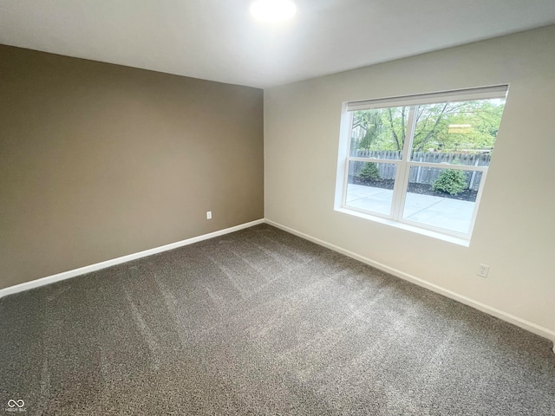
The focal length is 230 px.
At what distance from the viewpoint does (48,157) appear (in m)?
2.25

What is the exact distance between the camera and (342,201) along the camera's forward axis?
319cm

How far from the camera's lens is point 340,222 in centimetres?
311

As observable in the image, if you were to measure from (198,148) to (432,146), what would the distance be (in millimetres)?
2837

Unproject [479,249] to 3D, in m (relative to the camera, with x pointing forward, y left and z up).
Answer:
(2.06, -1.82, -0.37)

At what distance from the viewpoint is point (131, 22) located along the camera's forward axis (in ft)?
5.08

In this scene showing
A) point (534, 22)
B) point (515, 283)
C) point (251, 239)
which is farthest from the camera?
point (251, 239)

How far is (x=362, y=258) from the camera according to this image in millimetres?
2939

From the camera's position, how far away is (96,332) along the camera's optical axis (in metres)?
1.83

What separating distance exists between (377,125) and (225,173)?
2.22 metres

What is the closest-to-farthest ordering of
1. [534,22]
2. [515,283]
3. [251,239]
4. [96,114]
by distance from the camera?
[534,22], [515,283], [96,114], [251,239]

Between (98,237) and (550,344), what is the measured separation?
4.35 meters

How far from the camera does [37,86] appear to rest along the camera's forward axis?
82.9 inches

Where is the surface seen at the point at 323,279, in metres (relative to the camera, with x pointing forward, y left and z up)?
(2.58, -0.51, -0.81)

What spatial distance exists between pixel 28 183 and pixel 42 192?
132 mm

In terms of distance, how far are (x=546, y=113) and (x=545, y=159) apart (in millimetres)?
332

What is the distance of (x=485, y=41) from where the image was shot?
70.9 inches

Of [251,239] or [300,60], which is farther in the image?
[251,239]

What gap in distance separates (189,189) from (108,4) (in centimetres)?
214

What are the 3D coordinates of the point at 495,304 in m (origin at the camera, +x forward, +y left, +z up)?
(2.04, -1.94, -0.86)

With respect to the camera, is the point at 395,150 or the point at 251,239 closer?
the point at 395,150

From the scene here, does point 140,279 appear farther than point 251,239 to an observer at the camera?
No

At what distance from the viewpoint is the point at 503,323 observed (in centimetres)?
197
